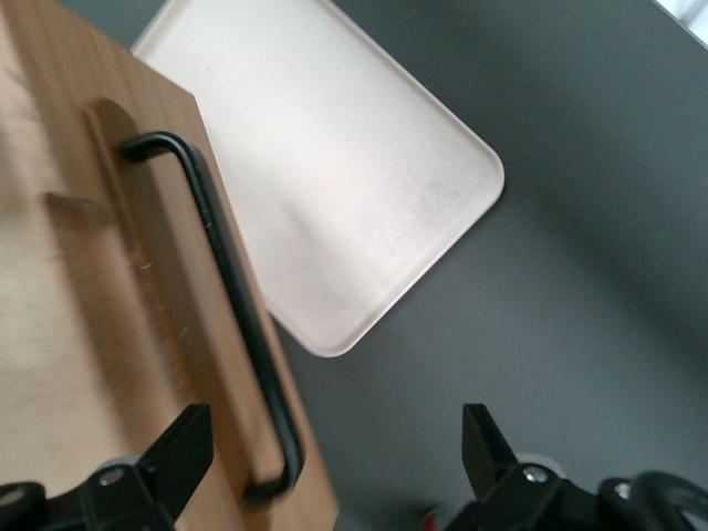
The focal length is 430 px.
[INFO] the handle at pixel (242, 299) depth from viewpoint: 19.3 centimeters
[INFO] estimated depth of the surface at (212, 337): 21.3 centimeters
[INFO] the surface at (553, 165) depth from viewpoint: 41.2 centimeters
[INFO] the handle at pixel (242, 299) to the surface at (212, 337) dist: 3.5 centimeters
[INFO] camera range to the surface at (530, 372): 43.1 centimeters
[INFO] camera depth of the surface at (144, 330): 18.3 centimeters
